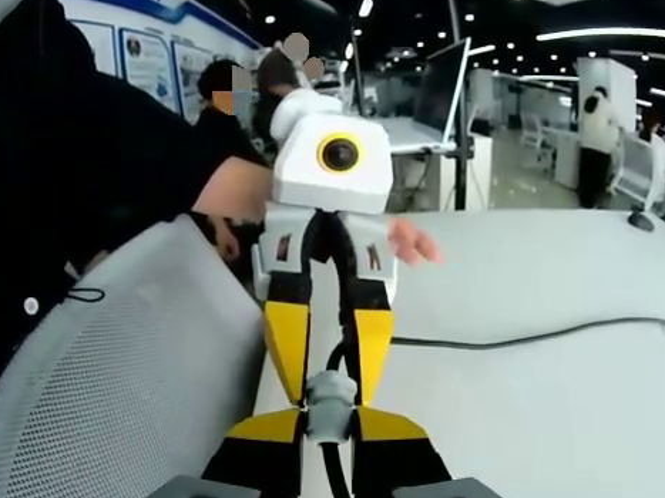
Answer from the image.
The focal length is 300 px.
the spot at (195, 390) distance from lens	24.5 cm
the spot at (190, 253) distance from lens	32.0 cm
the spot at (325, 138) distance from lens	17.9 cm
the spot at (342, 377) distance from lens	11.1 cm
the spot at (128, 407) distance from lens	17.8 cm
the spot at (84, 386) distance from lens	15.6 cm
